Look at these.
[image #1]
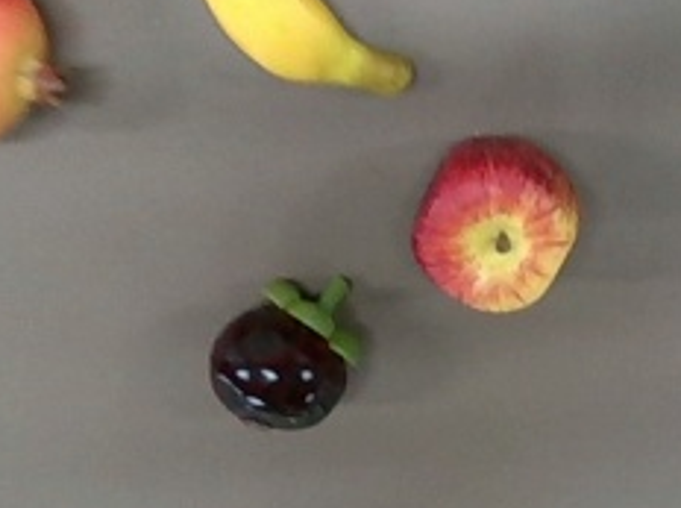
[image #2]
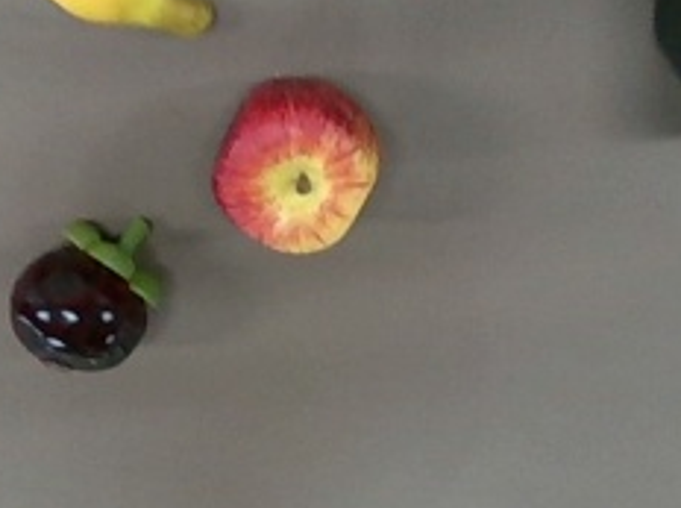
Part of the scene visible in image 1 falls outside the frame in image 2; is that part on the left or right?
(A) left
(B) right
A
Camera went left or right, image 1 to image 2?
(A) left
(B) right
B
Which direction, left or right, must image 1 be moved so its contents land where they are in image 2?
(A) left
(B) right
A
